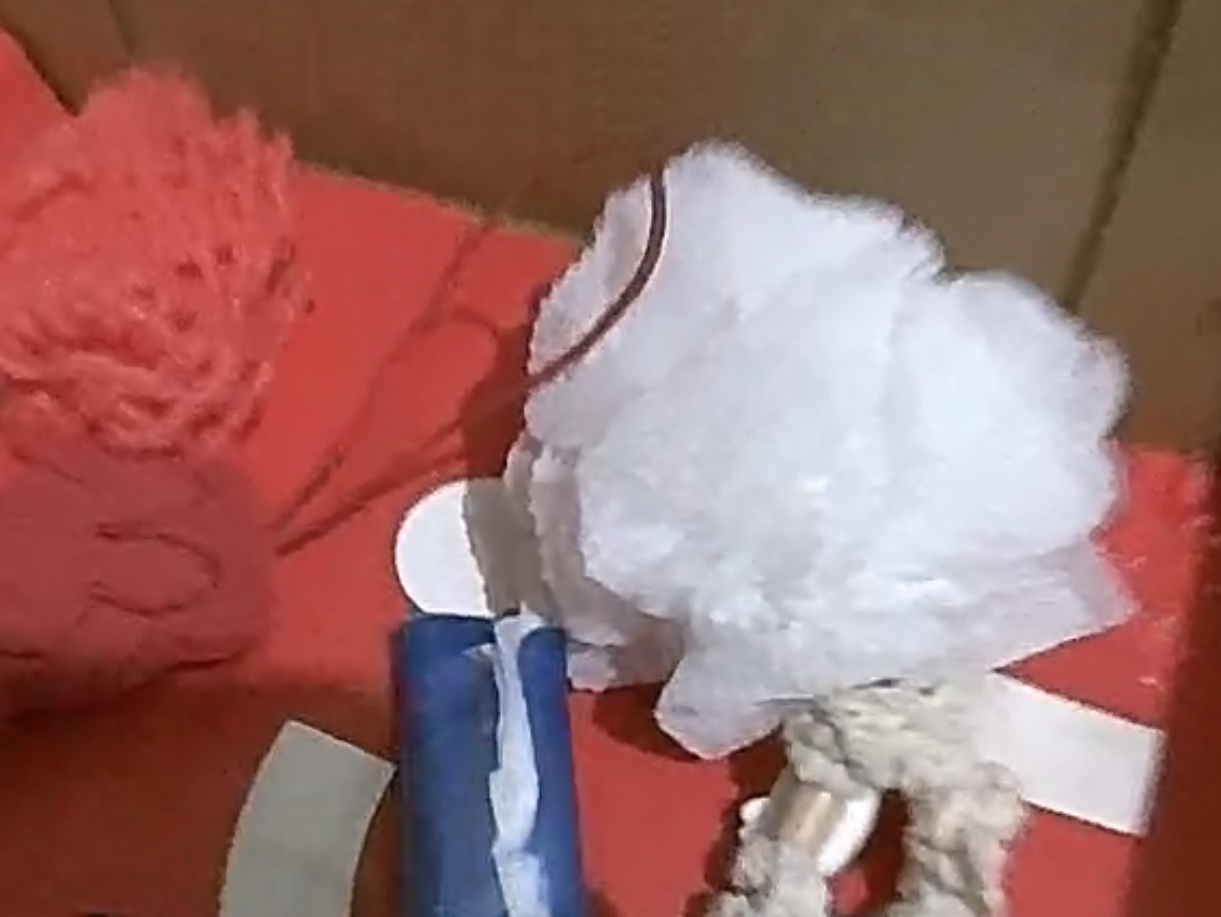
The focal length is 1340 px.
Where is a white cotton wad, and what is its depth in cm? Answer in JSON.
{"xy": [831, 460], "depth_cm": 16.9}
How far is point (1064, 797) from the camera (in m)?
0.204
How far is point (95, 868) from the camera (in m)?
0.202
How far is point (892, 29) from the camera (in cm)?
19.8
